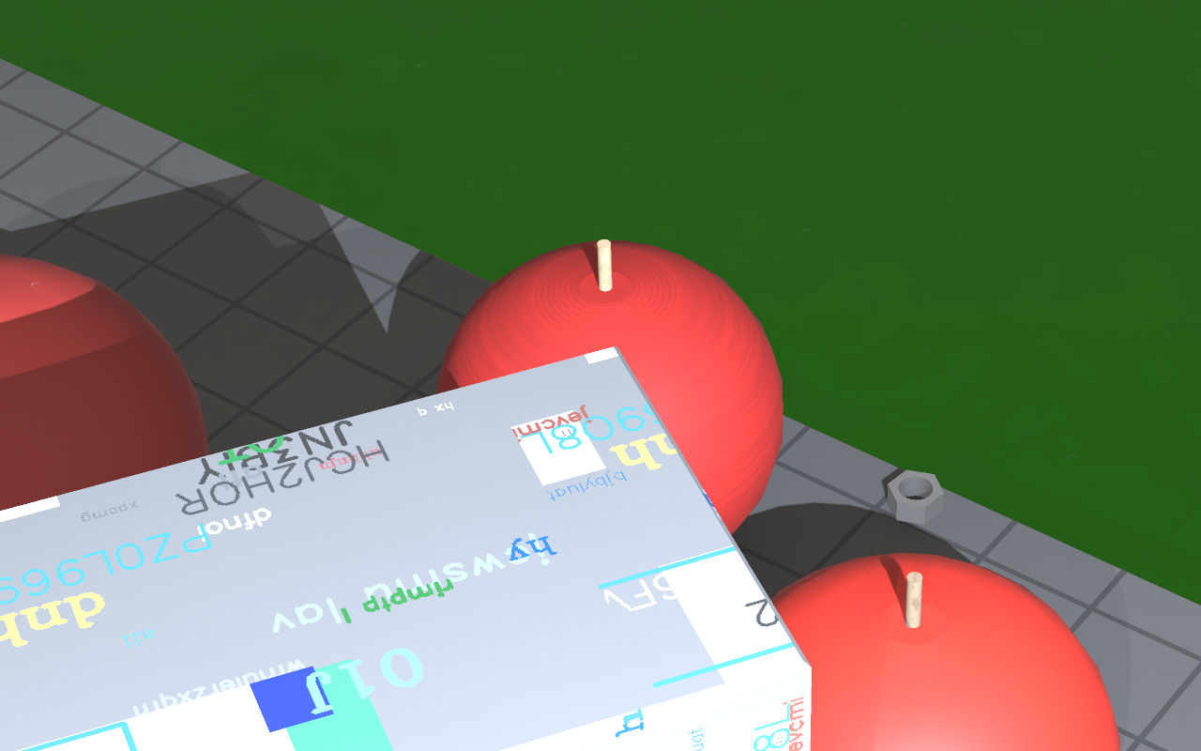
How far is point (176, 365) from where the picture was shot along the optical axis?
24.09 inches

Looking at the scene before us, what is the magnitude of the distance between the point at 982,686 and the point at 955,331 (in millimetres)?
1595

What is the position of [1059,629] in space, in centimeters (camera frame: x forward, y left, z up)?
(55.1, -7.6, -4.2)

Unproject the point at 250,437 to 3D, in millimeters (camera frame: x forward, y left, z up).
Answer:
(678, 71, -13)

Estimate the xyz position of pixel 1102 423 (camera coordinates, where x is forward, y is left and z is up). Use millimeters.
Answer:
(2046, -307, -30)

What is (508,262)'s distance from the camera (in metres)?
2.183

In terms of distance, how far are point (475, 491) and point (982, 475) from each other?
1.614 m

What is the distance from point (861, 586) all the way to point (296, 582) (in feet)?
0.535

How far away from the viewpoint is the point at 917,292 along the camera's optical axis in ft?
7.044

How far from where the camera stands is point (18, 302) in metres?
0.595

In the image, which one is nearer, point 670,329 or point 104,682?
point 104,682

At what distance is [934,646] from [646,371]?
93 mm

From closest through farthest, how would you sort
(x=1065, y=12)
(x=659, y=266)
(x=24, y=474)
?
(x=24, y=474)
(x=659, y=266)
(x=1065, y=12)

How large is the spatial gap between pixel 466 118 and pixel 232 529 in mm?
1901

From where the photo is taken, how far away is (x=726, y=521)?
0.620 meters

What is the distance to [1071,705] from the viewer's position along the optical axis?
0.539m

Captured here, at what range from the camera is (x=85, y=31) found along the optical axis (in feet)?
7.869

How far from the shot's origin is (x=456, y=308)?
0.707m

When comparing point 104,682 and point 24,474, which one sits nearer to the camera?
point 104,682

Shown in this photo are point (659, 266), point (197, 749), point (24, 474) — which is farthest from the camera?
point (659, 266)

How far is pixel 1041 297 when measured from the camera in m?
2.140

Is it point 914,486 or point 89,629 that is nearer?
point 89,629

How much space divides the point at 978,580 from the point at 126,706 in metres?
0.199
